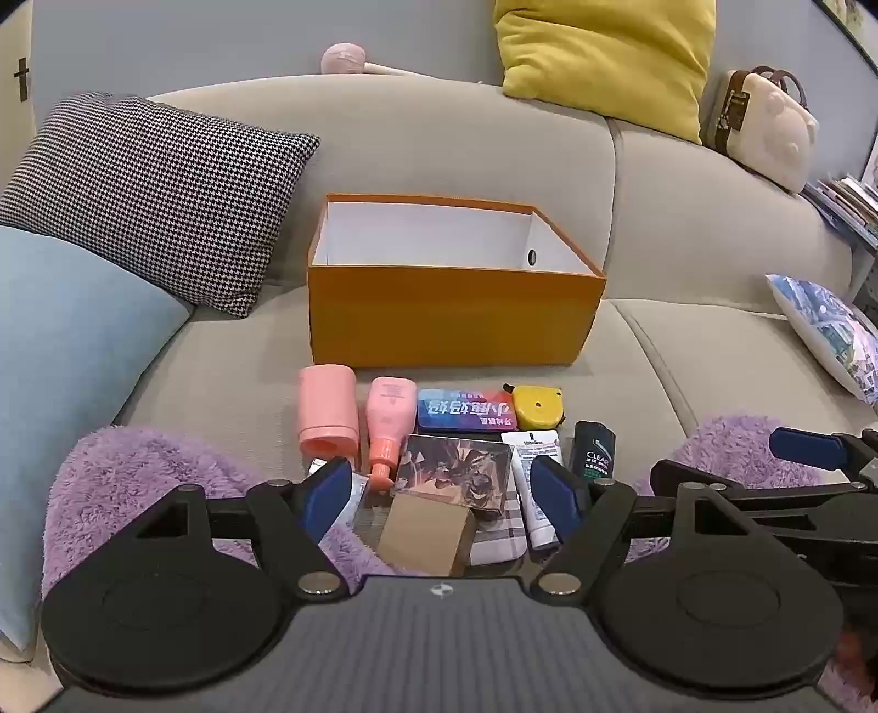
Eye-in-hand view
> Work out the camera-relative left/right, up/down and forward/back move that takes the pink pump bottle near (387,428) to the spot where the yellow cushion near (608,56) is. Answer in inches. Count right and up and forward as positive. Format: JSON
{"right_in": 11.6, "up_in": 20.2, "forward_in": 4.4}
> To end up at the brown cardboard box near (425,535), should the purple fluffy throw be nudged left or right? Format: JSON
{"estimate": "right"}
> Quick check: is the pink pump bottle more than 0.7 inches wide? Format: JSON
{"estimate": true}
